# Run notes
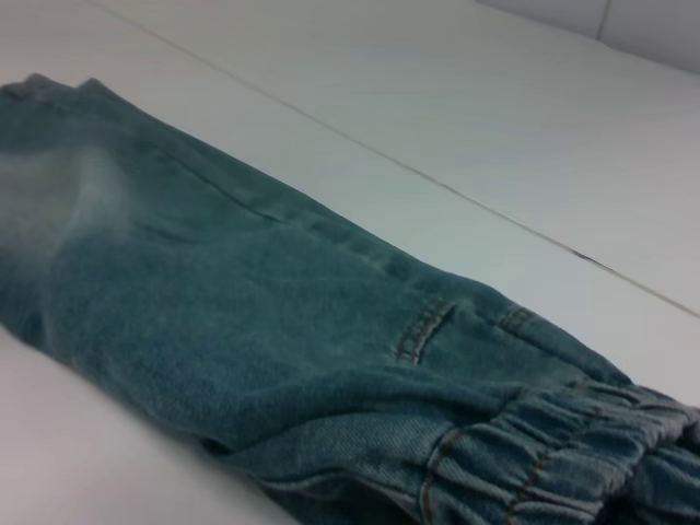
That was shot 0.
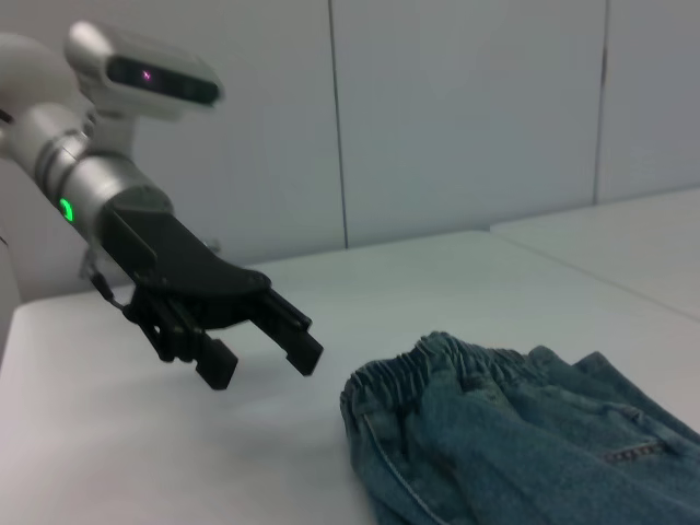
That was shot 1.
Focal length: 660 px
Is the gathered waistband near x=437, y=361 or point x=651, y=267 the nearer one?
The gathered waistband near x=437, y=361 is the nearer one.

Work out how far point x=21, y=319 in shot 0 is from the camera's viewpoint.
I'd estimate 11.5 inches.

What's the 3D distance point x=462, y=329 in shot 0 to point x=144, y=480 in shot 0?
Looks like 6.0 inches.

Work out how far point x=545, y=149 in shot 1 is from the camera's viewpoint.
I'd say 35.2 inches.

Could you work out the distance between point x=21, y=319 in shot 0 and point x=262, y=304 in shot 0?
Close to 4.1 inches.

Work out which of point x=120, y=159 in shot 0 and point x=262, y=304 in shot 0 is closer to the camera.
The nearer one is point x=262, y=304 in shot 0.

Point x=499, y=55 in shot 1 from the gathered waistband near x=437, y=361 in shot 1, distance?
Best guess: 21.0 inches.

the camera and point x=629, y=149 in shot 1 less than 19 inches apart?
no

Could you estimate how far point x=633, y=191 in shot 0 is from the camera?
I'd estimate 20.0 inches.

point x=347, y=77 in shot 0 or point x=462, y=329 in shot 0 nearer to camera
I'd say point x=462, y=329 in shot 0.

